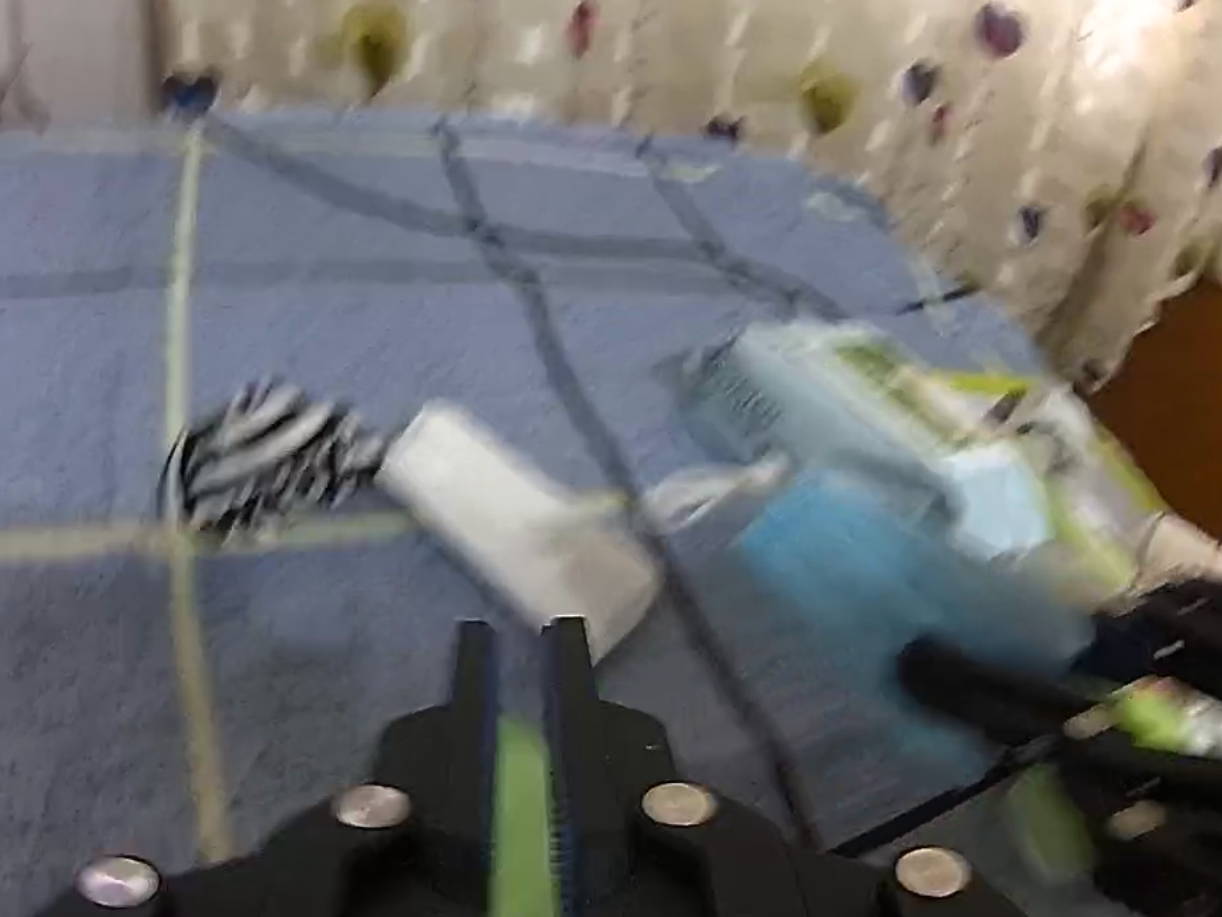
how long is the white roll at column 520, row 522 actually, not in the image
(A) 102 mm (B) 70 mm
A
